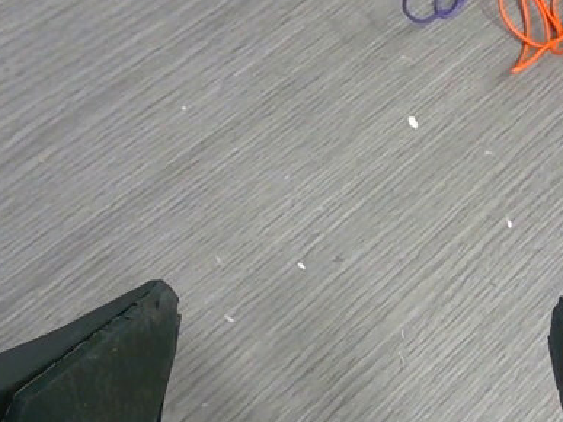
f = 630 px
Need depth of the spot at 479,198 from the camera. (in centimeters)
It's about 26.9 centimeters away.
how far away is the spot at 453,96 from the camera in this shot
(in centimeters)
Approximately 27.7 centimeters.
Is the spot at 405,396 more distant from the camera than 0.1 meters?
Yep.
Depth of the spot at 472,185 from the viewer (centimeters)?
I'd say 27.0 centimeters.
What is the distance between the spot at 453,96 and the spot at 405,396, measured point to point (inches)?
Somewhere around 5.2 inches.
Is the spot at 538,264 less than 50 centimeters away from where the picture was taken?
Yep.
